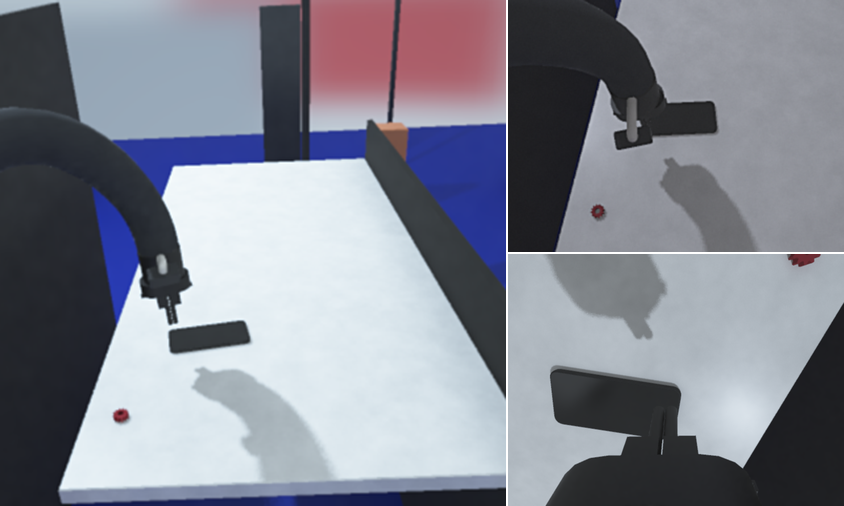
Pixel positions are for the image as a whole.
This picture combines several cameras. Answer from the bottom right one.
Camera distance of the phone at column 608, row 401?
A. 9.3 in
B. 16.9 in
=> A. 9.3 in
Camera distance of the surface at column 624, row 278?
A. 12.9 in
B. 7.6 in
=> B. 7.6 in
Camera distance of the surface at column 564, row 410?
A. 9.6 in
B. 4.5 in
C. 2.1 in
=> A. 9.6 in
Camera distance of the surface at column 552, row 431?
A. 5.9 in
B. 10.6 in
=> B. 10.6 in
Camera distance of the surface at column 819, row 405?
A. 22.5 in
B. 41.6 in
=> A. 22.5 in
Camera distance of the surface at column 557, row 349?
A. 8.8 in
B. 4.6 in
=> A. 8.8 in
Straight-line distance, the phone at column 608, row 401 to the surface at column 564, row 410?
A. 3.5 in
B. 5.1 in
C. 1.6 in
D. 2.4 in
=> D. 2.4 in
